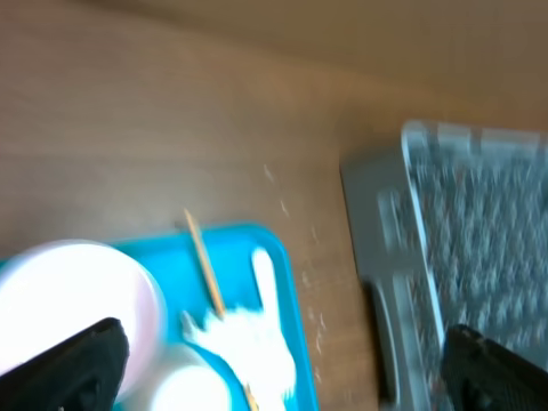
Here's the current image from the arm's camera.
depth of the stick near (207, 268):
37 cm
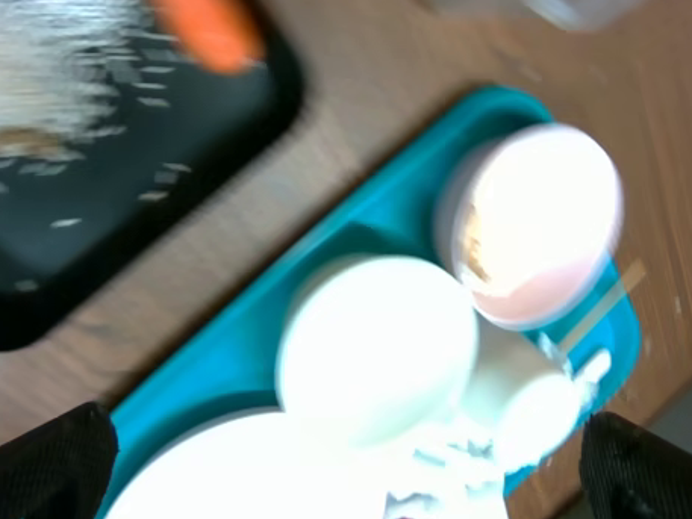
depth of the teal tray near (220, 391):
29 cm
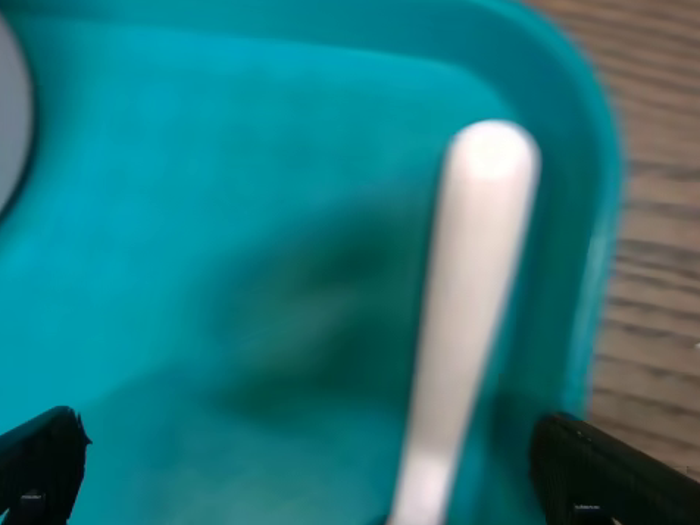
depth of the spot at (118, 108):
14 cm
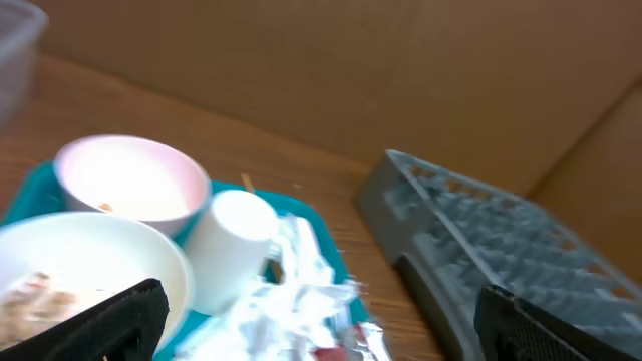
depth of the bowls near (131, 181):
32 cm
